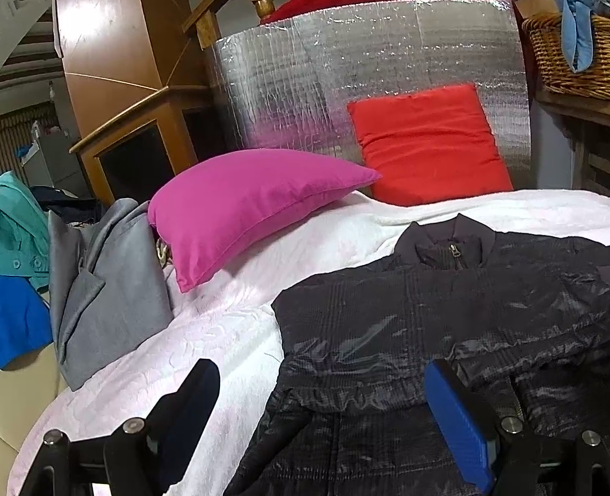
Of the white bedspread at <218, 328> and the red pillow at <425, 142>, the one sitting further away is the red pillow.
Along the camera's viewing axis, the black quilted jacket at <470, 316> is 263 mm out.
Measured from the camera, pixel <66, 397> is 382 mm away.
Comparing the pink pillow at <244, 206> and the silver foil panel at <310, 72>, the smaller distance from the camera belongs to the pink pillow.
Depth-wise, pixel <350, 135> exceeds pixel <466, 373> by 718 mm.
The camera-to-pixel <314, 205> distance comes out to 549 mm.
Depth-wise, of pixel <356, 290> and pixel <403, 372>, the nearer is pixel <403, 372>.
